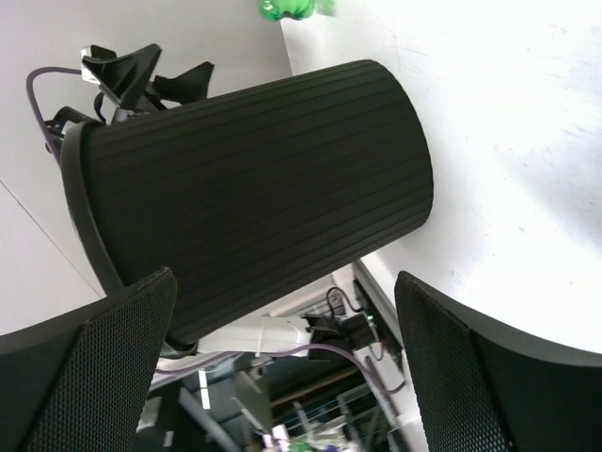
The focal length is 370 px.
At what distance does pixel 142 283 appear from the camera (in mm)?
121

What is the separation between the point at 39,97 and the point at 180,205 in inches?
20.16

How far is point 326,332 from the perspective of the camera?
67.1cm

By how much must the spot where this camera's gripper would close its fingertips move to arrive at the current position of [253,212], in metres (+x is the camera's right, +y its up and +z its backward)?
(-0.030, 0.031, -0.132)

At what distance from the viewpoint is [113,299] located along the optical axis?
105 mm

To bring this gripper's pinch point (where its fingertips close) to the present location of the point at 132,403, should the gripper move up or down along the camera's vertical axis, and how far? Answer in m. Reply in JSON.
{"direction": "down", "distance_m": 0.035}

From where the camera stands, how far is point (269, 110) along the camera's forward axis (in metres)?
0.295

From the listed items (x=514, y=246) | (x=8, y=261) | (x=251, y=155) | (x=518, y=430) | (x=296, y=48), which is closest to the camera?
(x=518, y=430)

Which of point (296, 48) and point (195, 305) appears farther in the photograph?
point (296, 48)

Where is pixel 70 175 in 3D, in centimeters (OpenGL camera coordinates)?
(-16.4, 4.0, -25.8)

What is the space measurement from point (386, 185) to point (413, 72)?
0.091 metres

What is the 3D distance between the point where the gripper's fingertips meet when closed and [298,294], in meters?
0.935

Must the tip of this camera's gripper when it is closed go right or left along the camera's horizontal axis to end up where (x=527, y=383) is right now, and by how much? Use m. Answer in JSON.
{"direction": "right", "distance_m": 0.044}

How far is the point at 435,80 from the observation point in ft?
0.864

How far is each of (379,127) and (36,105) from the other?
1.913 ft

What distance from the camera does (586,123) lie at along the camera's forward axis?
0.547 feet

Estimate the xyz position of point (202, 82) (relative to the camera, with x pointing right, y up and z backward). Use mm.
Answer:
(-139, 210, -515)

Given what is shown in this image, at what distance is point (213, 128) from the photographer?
0.285 m

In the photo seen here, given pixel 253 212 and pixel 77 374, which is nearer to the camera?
pixel 77 374

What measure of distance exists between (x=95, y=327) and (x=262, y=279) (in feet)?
0.722

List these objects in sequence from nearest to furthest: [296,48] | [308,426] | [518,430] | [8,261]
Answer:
1. [518,430]
2. [296,48]
3. [8,261]
4. [308,426]

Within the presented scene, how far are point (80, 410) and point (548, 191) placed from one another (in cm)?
23.1

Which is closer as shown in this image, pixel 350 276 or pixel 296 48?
pixel 296 48

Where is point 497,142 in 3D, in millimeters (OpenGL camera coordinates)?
(122, 55, -227)

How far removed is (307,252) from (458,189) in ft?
0.430

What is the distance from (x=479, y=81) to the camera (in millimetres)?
222

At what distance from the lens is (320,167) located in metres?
0.290
